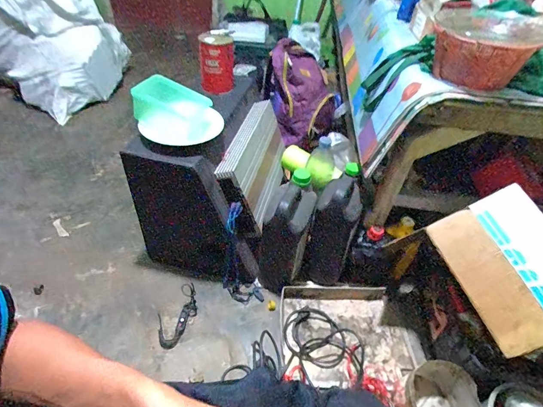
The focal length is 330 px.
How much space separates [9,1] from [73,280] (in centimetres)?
186.6

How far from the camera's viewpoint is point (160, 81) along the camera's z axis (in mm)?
794

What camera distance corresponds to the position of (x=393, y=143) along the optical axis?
72.5 centimetres

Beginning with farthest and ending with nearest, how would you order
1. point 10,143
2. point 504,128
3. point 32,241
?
point 10,143 > point 32,241 > point 504,128

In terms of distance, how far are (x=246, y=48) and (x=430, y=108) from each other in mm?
1761

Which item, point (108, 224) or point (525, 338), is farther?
point (108, 224)

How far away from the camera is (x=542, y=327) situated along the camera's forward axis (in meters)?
0.572

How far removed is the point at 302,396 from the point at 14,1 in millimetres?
2476

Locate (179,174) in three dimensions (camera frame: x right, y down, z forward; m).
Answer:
(-0.226, -0.072, 0.804)

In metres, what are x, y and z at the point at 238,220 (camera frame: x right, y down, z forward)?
(-0.091, 0.047, 0.912)

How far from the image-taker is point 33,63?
1638 mm

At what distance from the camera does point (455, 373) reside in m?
0.703

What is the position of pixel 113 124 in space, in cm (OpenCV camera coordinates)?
(-76.5, -38.2, 158.1)

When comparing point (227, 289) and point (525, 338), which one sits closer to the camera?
point (525, 338)

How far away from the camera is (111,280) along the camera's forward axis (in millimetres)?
979

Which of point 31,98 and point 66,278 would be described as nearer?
point 66,278

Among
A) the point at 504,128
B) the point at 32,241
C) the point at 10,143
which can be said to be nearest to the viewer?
the point at 504,128

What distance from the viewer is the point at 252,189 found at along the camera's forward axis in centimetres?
89.6

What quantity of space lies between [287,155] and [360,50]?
1.478 ft

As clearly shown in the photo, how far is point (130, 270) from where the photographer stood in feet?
3.240

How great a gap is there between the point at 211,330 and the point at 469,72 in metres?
0.862

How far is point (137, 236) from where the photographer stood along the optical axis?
1052mm

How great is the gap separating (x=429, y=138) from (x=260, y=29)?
1.892 metres
